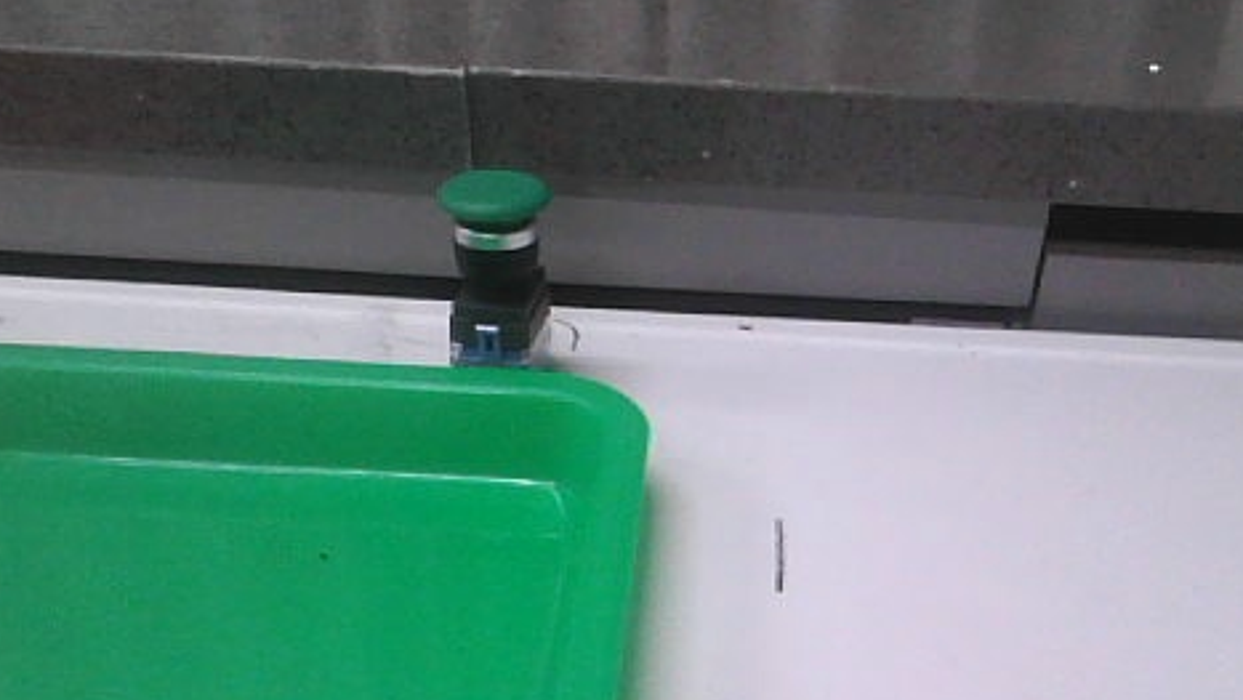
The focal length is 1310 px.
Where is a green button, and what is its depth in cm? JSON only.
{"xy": [483, 198], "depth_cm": 43.6}
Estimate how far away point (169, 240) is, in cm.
54.4
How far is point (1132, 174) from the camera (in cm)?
48.9
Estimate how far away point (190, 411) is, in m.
0.421
